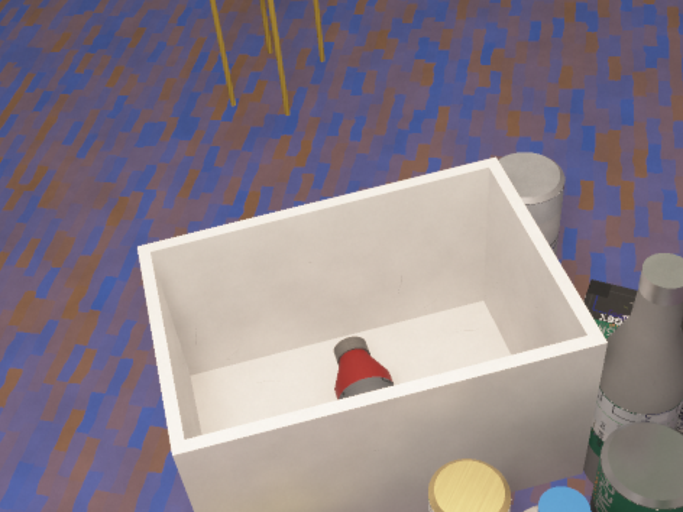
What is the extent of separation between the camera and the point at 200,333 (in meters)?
0.843

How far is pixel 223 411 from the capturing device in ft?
2.792

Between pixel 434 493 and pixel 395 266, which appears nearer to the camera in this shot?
pixel 434 493

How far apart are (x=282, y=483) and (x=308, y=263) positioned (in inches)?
7.97

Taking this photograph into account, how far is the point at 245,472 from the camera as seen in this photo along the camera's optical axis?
66.5 centimetres

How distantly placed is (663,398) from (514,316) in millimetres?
175

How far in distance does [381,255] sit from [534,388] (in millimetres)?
202

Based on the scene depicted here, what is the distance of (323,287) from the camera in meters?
0.843

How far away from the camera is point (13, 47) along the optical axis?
1.284 metres

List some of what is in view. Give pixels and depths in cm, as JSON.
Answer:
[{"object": "bottle", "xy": [646, 356], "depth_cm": 66.1}]

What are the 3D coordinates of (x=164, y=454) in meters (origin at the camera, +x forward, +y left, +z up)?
(0.828, 0.153, -0.172)

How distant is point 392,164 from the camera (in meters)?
1.059

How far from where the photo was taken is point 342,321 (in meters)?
0.883

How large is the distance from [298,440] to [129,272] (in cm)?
39.0

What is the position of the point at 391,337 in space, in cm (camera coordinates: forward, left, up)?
(89.3, -4.5, -7.5)

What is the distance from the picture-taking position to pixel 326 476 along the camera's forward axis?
0.696 meters
